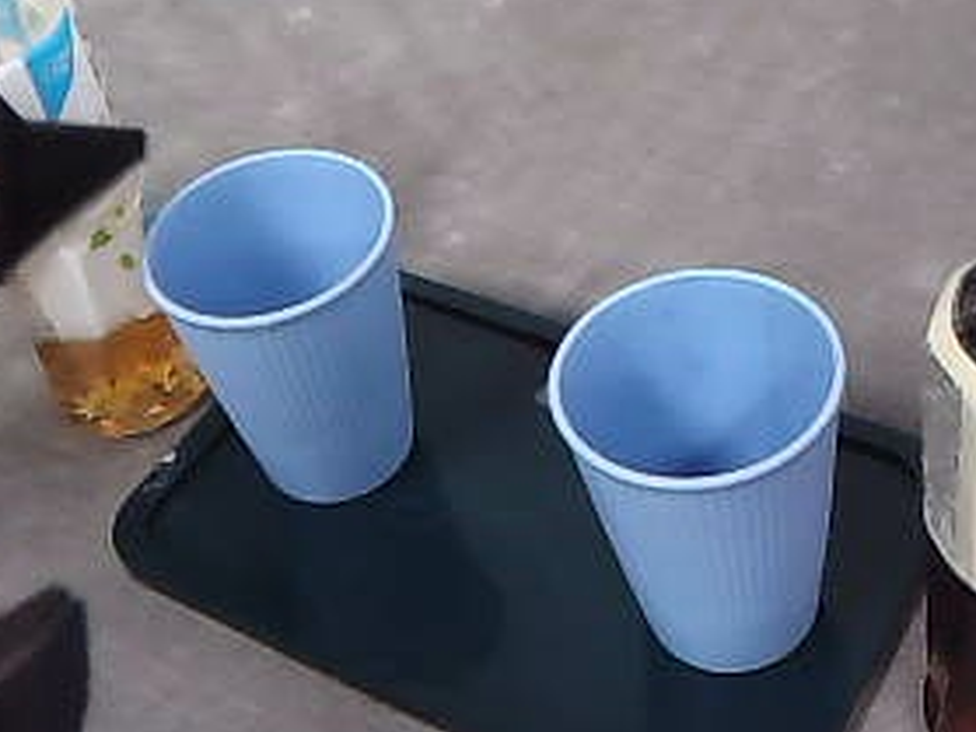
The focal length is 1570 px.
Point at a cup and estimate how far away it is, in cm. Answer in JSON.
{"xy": [701, 380], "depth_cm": 48.7}
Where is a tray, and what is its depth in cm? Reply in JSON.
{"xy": [460, 593], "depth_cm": 52.2}
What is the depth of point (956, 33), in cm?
70.7
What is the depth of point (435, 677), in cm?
50.1
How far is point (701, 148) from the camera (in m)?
0.675
